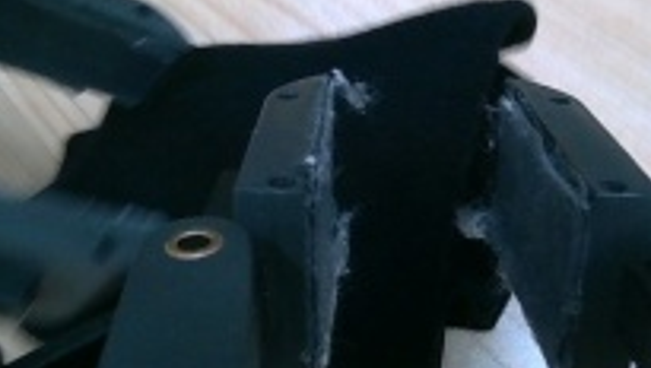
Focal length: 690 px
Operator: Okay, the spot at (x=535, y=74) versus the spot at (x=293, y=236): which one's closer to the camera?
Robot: The spot at (x=293, y=236)
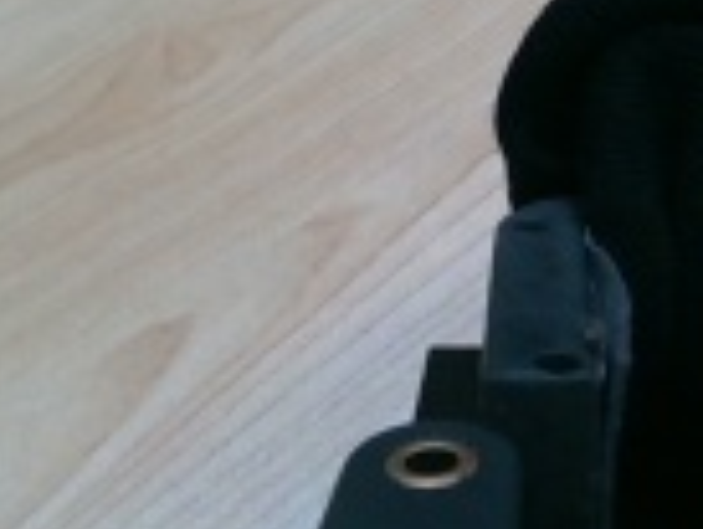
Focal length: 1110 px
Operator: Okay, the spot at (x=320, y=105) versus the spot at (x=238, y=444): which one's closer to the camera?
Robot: The spot at (x=238, y=444)
